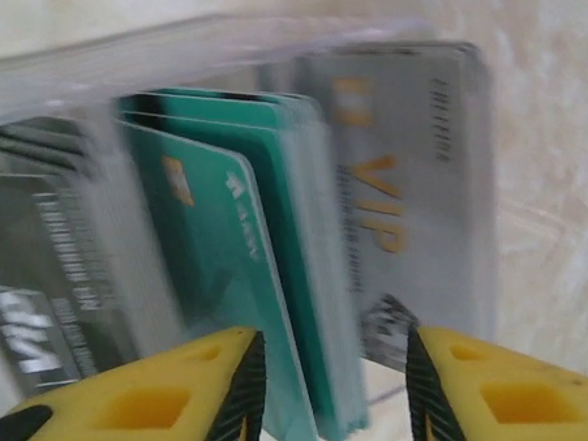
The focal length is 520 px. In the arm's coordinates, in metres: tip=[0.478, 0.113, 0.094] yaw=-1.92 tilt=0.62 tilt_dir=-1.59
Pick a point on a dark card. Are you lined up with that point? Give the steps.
Dark card: at (22, 285)
Where the gripper would land if lowered vertically: (295, 314)
Error right in the image ≈ -0.046 m
Error up in the image ≈ 0.007 m
Image right, in the arm's axes = (cos(yaw), sin(yaw)) = (cos(-1.92), sin(-1.92)) = (-0.342, -0.940)
Image up, in the arm's axes = (-sin(yaw), cos(yaw)) = (0.940, -0.342)
Move = error right × image right + error up × image up = -0.046 × (-0.342, -0.940) + 0.007 × (0.940, -0.342) = (0.022, 0.041) m
Target = tip + move = (0.478, 0.113) + (0.022, 0.041) = (0.500, 0.154) m
Length of the move = √(0.022² + 0.041²) = 0.047 m
Lined up (within 0.02 m)? 0.047 ≥ 0.02, so no
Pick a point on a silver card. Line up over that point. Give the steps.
Silver card: at (406, 179)
Where the gripper would land if lowered vertically: (295, 314)
Error right in the image ≈ 0.030 m
Error up in the image ≈ 0.024 m
Image right, in the arm's axes = (cos(yaw), sin(yaw)) = (cos(-1.92), sin(-1.92)) = (-0.342, -0.940)
Image up, in the arm's axes = (-sin(yaw), cos(yaw)) = (0.940, -0.342)
Move = error right × image right + error up × image up = 0.030 × (-0.342, -0.940) + 0.024 × (0.940, -0.342) = (0.012, -0.036) m
Target = tip + move = (0.478, 0.113) + (0.012, -0.036) = (0.490, 0.077) m
Length of the move = √(0.012² + (-0.036)²) = 0.038 m
Lined up before the move (within 0.02 m)? 0.038 ≥ 0.02, so no
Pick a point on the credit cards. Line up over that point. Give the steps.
Credit cards: at (231, 232)
Where the gripper would land if lowered vertically: (295, 314)
Error right in the image ≈ -0.011 m
Error up in the image ≈ 0.018 m
Image right, in the arm's axes = (cos(yaw), sin(yaw)) = (cos(-1.92), sin(-1.92)) = (-0.342, -0.940)
Image up, in the arm's axes = (-sin(yaw), cos(yaw)) = (0.940, -0.342)
Move = error right × image right + error up × image up = -0.011 × (-0.342, -0.940) + 0.018 × (0.940, -0.342) = (0.021, 0.004) m
Target = tip + move = (0.478, 0.113) + (0.021, 0.004) = (0.499, 0.117) m
Length of the move = √(0.021² + 0.004²) = 0.021 m
Lined up before the move (within 0.02 m)? 0.021 ≥ 0.02, so no
